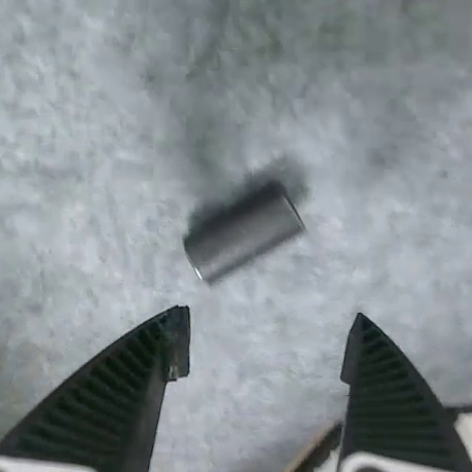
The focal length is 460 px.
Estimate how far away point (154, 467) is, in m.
0.22
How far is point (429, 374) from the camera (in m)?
0.21
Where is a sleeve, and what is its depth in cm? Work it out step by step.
Position in the image: (242, 231)
Endpoints: (187, 256), (290, 198)
Size in the image = √((290 - 187)² + (256 - 198)²) = 118 px
Physical size ≈ 3.5 cm
Distance = focal length × physical size / size in the image = 460 × 3.5 / 118 = 13.6 cm
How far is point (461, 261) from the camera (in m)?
0.17
